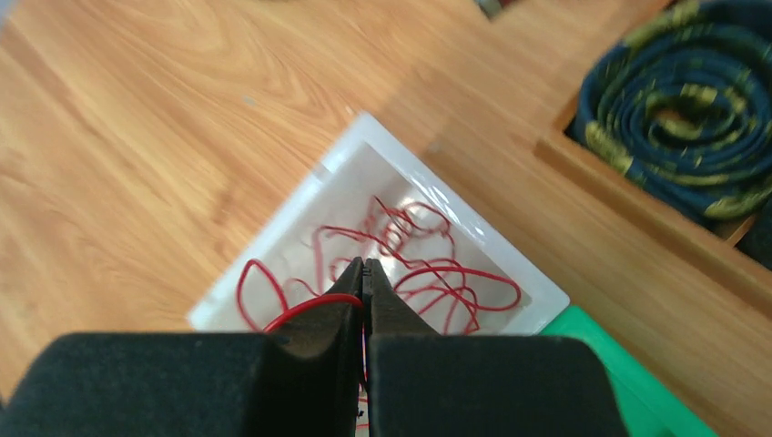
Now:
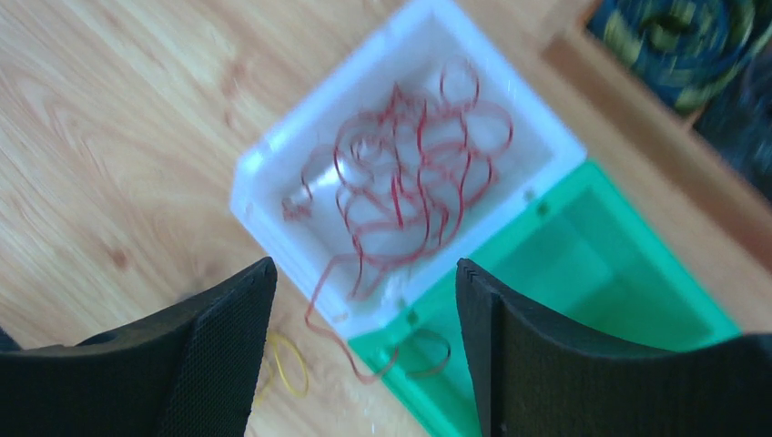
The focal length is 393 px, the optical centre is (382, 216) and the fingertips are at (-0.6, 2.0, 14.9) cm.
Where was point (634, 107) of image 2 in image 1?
[652, 218]
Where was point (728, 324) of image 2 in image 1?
out of view
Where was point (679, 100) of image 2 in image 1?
[711, 209]
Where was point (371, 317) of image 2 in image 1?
out of view
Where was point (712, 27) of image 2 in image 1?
[747, 110]
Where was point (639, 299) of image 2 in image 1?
out of view
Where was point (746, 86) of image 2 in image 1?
out of view
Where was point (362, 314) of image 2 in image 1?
out of view
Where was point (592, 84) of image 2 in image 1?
[597, 188]
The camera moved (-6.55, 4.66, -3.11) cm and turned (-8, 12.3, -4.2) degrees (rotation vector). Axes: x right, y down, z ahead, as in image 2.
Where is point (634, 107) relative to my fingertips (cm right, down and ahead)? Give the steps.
In image 1: (652, 218)
Lens distortion: small
Without the rotation = (652, 218) rotated by (8, -12.3, 4.2) degrees = (544, 180)
Shift in x = 544 − 634 = -90 px
Pixels from centre = 544 − 382 = 162 px
Depth = (focal length × move right − pixels from centre × move ahead) ÷ shift = (393 × (-6.55) − 162 × (-3.11)) ÷ (-90) = (-2574.15 − (-503.82)) ÷ (-90) = -2070.33 ÷ (-90) = 23.0 cm
Right of the camera ≈ 15.0 cm
Down from the camera ≈ -6.4 cm
Offset = (right, down, depth) − fingertips = (15.0, -6.4, 23.0) − (-0.6, 2.0, 14.9) = (15.6, -8.4, 8.1) cm
Would closing now pinch that exact spot? no
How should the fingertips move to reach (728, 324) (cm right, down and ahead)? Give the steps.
In image 1: out of view, so can't triangulate
Estimated depth ≈ 19.9 cm
Right of the camera ≈ 17.8 cm
Down from the camera ≈ 5.6 cm
Offset = (right, down, depth) − fingertips = (17.8, 5.6, 19.9) − (-0.6, 2.0, 14.9) = (18.4, 3.6, 5.0) cm
Would closing now pinch that exact spot? no
